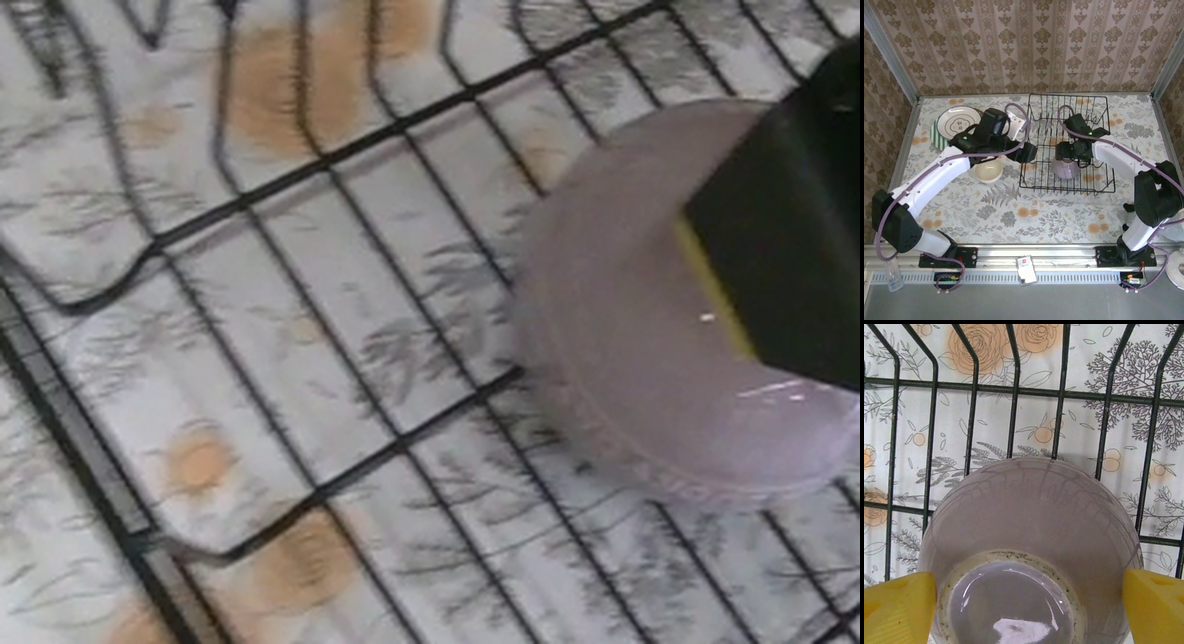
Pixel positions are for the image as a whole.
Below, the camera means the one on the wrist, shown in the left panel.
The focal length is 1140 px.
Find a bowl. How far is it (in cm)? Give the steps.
Pixel: (610, 357)
Edge pixels: (603, 144), (758, 501)
Size in pixels = sqrt((758 - 603)^2 + (501 - 144)^2) = 389 px
Physical size: about 10.0 cm
Distance = focal length * physical size / size in pixels = 1140 * 10.0 / 389 = 29.3 cm
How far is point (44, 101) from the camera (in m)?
0.330
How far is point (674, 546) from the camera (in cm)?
33.5
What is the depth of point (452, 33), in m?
0.371
